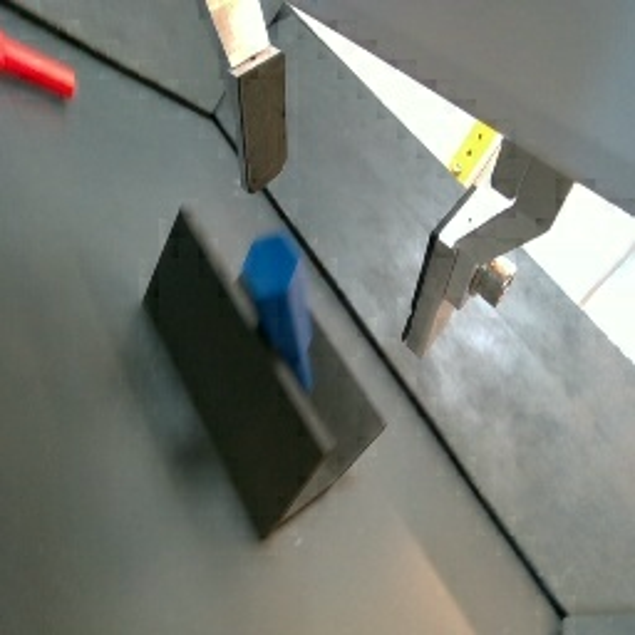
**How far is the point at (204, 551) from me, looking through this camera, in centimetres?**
15.1 centimetres

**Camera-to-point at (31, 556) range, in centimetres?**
11.5 centimetres

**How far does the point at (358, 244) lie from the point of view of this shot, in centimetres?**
43.6 centimetres

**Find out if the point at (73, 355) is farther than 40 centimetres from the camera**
no

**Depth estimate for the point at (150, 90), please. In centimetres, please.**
43.3 centimetres

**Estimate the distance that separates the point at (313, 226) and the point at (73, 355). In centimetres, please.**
31.3 centimetres

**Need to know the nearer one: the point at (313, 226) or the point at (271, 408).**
the point at (271, 408)

